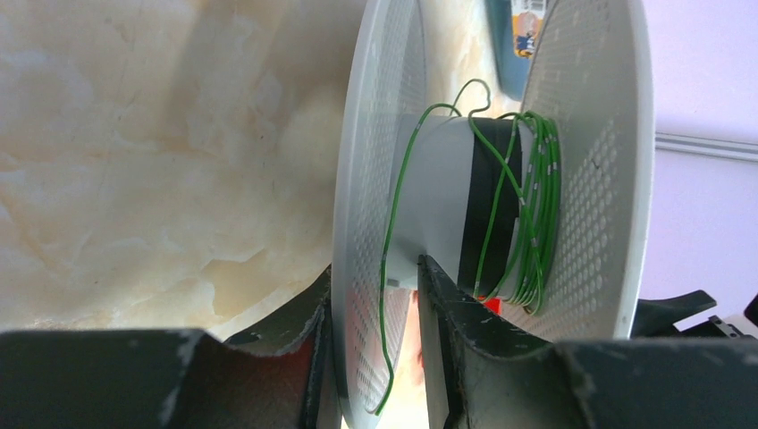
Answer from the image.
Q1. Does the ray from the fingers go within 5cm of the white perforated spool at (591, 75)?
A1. no

